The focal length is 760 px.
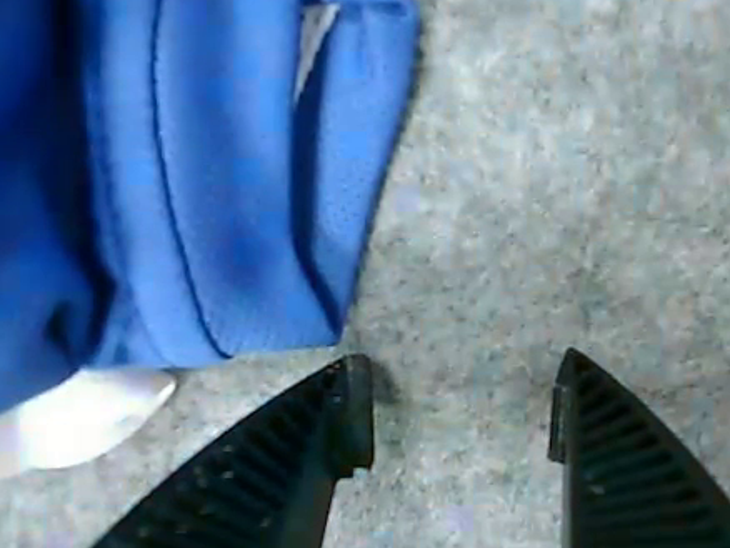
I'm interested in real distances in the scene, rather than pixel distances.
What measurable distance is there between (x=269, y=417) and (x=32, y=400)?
3.0 cm

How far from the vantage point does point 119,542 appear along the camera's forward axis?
8.9 centimetres

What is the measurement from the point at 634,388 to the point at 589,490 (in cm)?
3.7

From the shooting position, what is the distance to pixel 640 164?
0.113 m

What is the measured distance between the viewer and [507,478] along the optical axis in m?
0.128

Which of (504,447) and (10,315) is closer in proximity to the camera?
(10,315)

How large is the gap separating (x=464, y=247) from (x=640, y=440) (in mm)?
39

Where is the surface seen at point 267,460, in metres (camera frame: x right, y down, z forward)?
(-0.013, 0.024, 0.100)

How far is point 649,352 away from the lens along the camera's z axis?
4.76 inches

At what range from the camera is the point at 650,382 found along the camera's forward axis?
0.122 m

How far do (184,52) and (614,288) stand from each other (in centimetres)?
7.3

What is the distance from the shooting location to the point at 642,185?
114 mm

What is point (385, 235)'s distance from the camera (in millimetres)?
118

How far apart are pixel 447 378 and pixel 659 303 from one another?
36 millimetres

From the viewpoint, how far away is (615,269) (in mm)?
118

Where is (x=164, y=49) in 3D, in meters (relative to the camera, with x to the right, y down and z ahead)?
(-0.024, -0.027, 0.093)

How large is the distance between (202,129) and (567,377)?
0.063m

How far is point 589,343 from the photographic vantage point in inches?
4.77

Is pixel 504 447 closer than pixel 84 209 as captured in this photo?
No

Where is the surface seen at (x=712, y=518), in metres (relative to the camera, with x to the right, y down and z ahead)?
(0.039, 0.028, 0.085)
